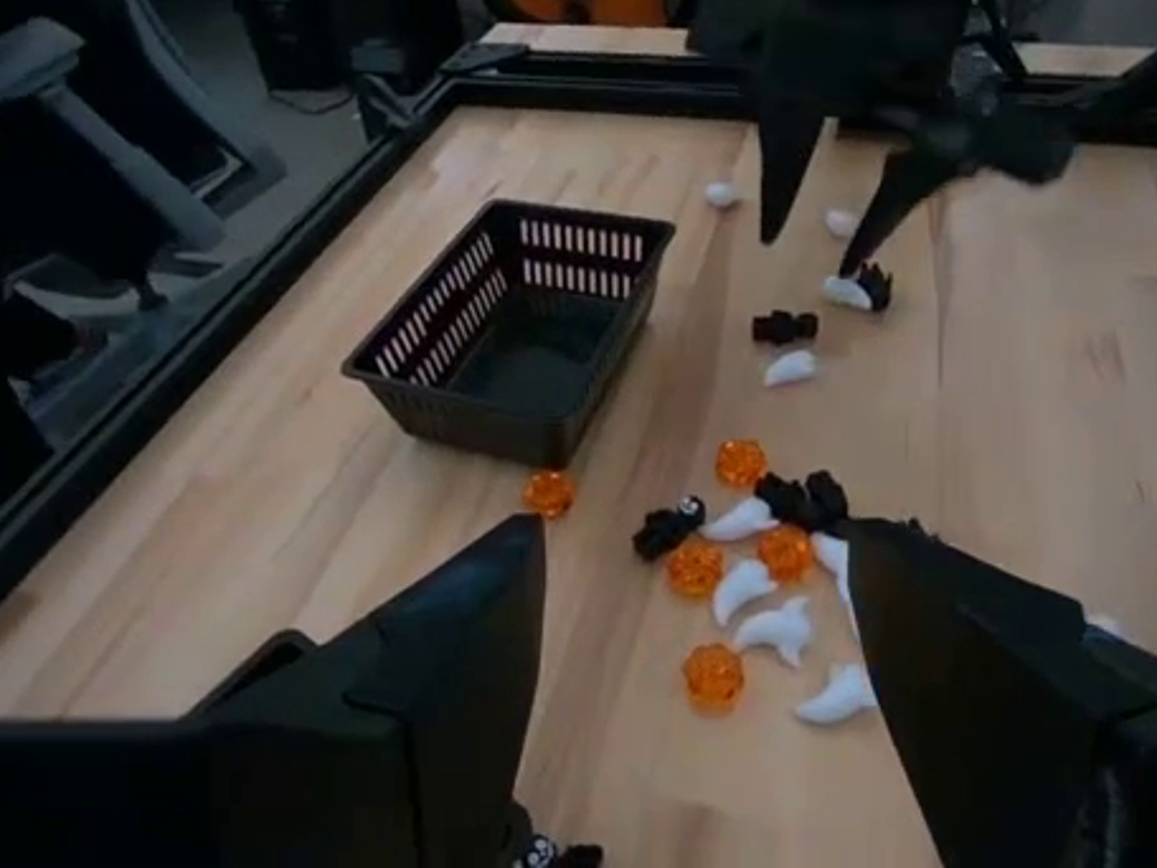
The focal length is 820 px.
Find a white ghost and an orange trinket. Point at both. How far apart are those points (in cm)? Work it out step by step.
White ghost: pixel (775, 628), depth ≈ 31.8 cm
Orange trinket: pixel (714, 668), depth ≈ 30.9 cm
Difference across the image ≈ 2.8 cm
Depth difference = 31.8 - 30.9 = 0.9 cm
Straight-line distance = √(difference across the image² + depth difference²) = √(2.8² + 0.9²) = 2.9 cm
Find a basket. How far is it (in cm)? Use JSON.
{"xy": [488, 361], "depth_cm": 45.0}
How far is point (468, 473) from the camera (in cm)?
39.3
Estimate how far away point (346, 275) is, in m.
0.523
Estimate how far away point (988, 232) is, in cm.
52.0
